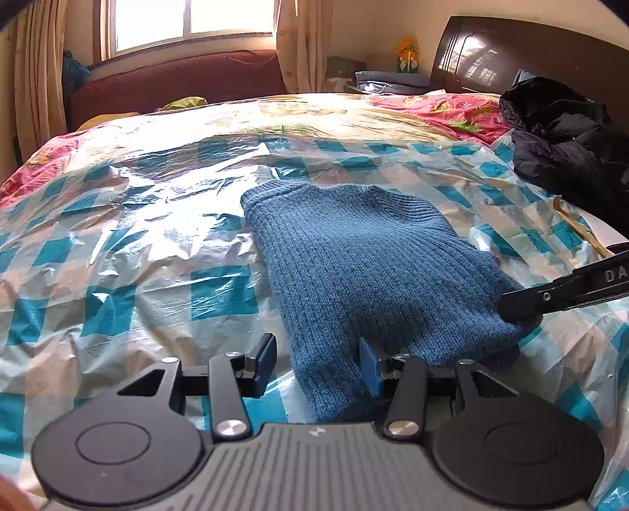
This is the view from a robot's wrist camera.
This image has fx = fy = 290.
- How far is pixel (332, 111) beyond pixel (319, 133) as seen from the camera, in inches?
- 9.0 inches farther.
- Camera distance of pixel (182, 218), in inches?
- About 12.6 inches from the camera.
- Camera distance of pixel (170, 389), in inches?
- Approximately 2.8 inches.
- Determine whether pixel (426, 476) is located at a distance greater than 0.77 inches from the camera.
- Yep
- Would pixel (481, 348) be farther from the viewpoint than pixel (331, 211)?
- Nope
